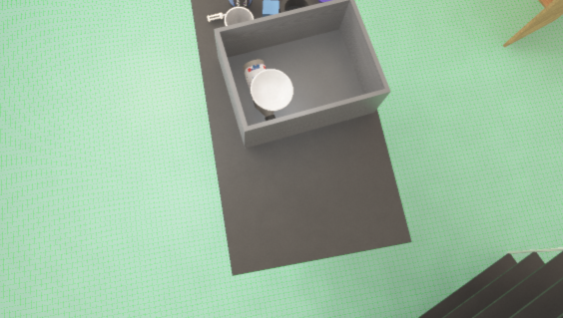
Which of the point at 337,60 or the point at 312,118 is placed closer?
the point at 312,118

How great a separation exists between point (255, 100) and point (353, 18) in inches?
14.32

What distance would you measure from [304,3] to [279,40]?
5.98 inches

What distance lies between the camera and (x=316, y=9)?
1273mm

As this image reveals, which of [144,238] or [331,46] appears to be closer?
[331,46]

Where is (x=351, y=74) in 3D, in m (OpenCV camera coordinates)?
(0.214, -0.259, 1.408)

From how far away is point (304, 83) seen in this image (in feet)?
4.56

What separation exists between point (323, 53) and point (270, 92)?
0.24 m

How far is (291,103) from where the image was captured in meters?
1.37

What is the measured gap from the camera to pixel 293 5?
1.45 m

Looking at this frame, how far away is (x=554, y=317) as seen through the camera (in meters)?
1.36

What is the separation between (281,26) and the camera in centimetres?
130.7

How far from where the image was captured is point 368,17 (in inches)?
84.76

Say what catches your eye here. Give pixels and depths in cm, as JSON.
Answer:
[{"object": "bowl", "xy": [272, 90], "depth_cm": 130.4}]

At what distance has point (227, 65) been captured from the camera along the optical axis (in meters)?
1.21

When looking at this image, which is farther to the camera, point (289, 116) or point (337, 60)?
point (337, 60)

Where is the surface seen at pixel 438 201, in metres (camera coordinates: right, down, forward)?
(0.656, 0.177, 1.973)

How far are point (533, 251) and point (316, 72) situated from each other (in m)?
1.08
